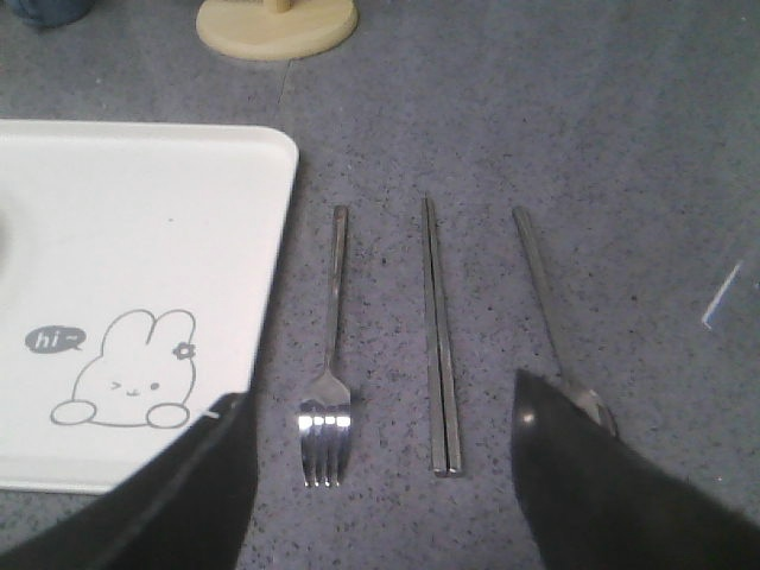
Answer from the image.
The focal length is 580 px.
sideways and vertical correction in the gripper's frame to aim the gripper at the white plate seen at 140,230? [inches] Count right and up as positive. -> -6.1, -1.4
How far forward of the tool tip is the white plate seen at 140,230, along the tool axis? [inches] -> 10.2
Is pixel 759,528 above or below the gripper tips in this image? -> Below
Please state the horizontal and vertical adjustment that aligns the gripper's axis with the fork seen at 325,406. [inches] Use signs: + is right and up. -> -1.1, -3.5
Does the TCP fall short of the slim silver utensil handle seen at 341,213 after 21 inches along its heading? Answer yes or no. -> No
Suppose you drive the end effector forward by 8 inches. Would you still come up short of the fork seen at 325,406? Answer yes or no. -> No
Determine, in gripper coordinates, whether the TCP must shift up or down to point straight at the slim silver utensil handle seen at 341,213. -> down
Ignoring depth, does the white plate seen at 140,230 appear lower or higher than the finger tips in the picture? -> Higher
